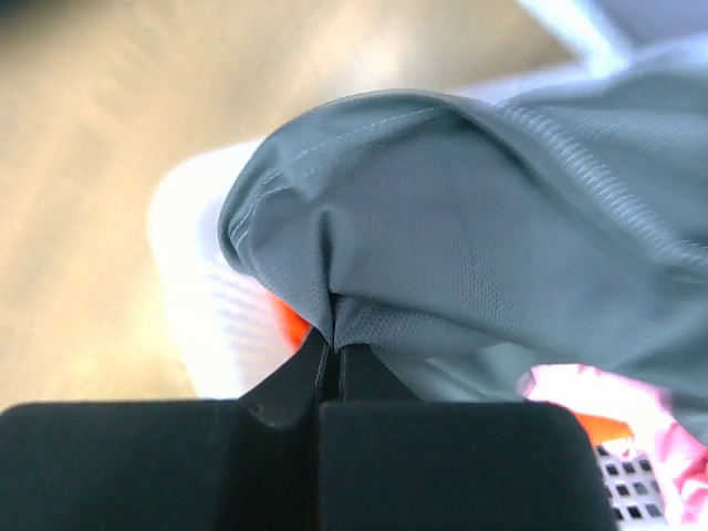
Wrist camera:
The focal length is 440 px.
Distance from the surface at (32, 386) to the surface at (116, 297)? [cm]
13.0 centimetres.
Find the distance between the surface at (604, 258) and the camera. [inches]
6.7 inches.
